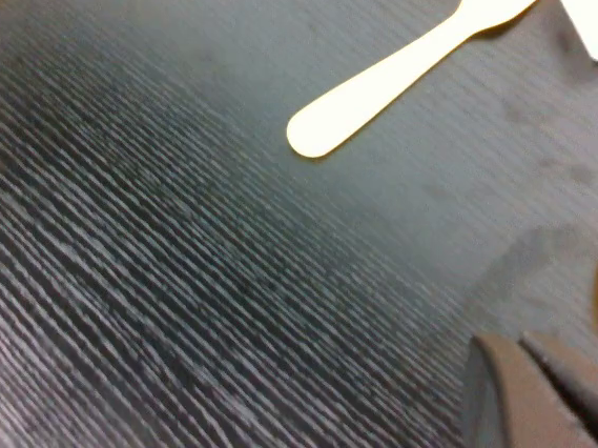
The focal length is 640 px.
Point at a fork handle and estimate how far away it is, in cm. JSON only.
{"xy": [321, 126], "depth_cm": 30.4}
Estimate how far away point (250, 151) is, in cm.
30.1
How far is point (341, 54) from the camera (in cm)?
31.7
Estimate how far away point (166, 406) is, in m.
0.267
